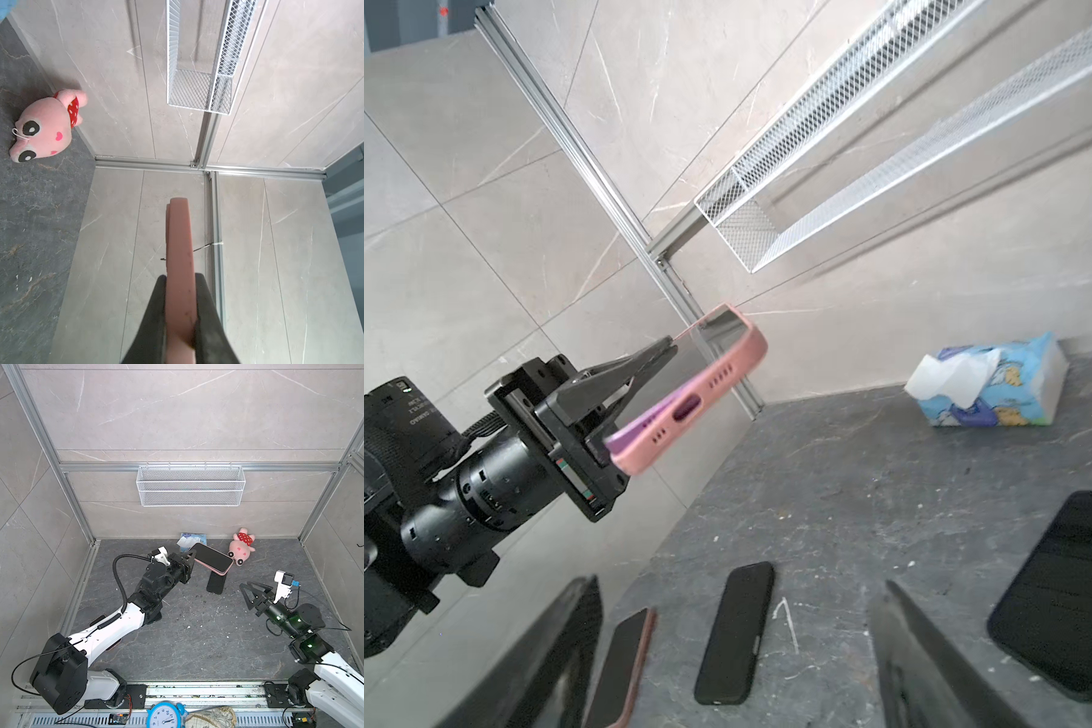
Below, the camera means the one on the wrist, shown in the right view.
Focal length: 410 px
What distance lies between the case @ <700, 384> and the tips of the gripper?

Around 0.067 m, I'd say.

